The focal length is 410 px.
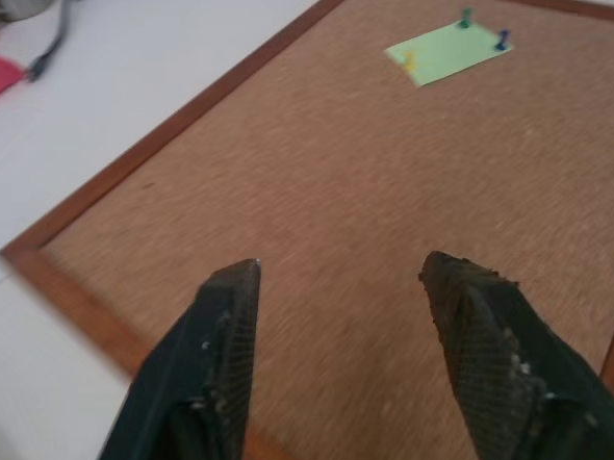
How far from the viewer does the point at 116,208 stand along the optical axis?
0.817 feet

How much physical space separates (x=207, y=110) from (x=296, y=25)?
0.12 meters

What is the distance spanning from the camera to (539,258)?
0.622 ft

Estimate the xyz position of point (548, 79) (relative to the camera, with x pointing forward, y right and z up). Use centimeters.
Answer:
(26.5, 15.9, 9.9)

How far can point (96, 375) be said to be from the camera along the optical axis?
0.19 meters

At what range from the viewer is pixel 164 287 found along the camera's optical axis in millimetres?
209

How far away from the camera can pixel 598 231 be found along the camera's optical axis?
0.635 feet

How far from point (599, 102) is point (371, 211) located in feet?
0.54

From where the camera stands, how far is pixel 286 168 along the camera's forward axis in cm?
24.9

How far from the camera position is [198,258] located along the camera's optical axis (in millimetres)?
217

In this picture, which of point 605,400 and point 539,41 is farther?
point 539,41

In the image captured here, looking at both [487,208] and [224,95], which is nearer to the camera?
[487,208]

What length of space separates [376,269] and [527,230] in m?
0.08

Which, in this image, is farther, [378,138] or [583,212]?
[378,138]

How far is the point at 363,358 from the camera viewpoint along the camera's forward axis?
17.0 centimetres

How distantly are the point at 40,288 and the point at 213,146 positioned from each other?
0.13 m

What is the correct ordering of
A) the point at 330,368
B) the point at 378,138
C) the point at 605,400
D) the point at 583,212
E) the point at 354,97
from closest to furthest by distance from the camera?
1. the point at 605,400
2. the point at 330,368
3. the point at 583,212
4. the point at 378,138
5. the point at 354,97

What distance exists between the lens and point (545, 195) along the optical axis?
211mm

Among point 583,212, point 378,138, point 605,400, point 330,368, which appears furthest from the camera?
point 378,138

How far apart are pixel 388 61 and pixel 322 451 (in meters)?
0.26

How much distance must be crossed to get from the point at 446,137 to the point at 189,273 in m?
0.17

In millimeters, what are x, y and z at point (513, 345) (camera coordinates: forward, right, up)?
(63, 32, -18)

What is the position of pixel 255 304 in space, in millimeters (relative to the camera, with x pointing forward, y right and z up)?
(96, -12, -18)
